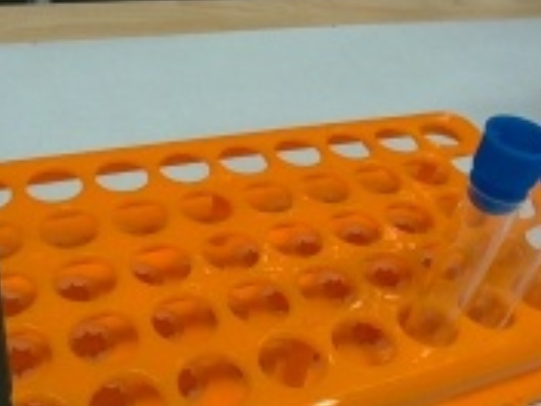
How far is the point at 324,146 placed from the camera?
0.860ft

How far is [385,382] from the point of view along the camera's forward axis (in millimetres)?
177

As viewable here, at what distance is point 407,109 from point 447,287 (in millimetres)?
233

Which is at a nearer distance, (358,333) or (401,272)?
(358,333)

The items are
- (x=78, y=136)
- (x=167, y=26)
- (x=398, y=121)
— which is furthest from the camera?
(x=167, y=26)

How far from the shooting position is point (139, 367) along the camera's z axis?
168 millimetres

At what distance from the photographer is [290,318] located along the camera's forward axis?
18.9 centimetres

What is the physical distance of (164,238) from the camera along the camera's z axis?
20.8cm

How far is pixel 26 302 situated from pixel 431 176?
0.160 metres

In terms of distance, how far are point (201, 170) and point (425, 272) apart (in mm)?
101

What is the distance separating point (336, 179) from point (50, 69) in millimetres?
204

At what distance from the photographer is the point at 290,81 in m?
0.402

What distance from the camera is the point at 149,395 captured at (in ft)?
0.541

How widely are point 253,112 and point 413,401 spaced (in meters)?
0.217

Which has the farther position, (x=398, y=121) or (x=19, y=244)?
(x=398, y=121)

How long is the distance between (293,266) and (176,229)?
0.039 meters

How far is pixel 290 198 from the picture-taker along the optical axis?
235 mm

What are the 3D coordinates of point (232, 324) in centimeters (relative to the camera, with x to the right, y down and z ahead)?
(-1.1, 3.4, 18.4)

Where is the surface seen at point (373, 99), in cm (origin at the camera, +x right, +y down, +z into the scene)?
(6.1, -6.0, 40.1)

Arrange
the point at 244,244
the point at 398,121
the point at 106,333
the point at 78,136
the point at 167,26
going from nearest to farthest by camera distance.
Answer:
the point at 106,333 → the point at 244,244 → the point at 398,121 → the point at 78,136 → the point at 167,26

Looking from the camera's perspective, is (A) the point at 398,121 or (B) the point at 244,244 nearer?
(B) the point at 244,244

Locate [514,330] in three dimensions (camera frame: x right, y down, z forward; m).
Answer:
(0.074, 0.039, 0.199)

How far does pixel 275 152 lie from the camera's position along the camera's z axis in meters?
0.254
